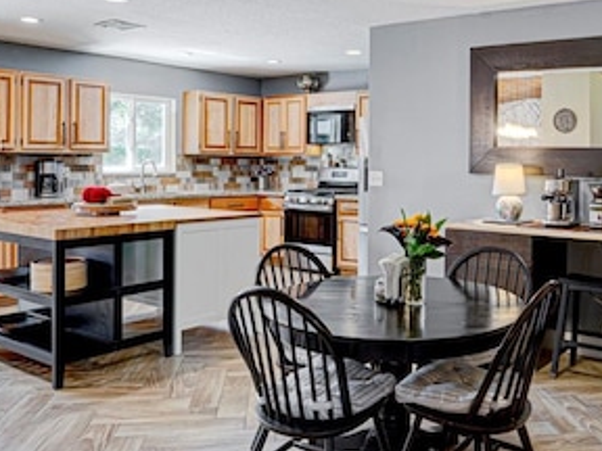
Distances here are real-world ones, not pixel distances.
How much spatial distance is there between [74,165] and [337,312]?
507cm

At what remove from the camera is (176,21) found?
5262 mm

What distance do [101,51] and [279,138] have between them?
88.9 inches

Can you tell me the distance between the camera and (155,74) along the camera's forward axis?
759 centimetres

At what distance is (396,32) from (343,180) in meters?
2.72

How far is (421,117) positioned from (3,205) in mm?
3514

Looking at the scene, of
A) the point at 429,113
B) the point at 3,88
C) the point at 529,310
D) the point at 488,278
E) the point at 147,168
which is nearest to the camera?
the point at 529,310

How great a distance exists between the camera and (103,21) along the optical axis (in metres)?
5.33

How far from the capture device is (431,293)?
9.58 ft

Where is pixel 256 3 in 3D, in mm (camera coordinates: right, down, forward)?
(-298, -1518, 4490)

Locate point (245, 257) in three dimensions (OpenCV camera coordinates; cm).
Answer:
(-38, 22, 513)

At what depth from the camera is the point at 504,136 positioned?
14.6ft

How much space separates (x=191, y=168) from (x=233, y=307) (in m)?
5.98

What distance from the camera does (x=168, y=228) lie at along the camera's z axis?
178 inches

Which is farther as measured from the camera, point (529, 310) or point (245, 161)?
point (245, 161)

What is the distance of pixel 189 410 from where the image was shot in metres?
3.63

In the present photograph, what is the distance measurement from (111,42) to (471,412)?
17.2 feet

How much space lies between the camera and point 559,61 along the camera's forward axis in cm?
413

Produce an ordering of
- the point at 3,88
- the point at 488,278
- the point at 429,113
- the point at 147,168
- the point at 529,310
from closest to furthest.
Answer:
1. the point at 529,310
2. the point at 488,278
3. the point at 429,113
4. the point at 3,88
5. the point at 147,168

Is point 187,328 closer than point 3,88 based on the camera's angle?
Yes

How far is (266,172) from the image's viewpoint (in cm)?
879

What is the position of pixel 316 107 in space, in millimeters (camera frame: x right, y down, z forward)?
(199, -1378, 7691)

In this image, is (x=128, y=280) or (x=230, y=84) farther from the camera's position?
(x=230, y=84)
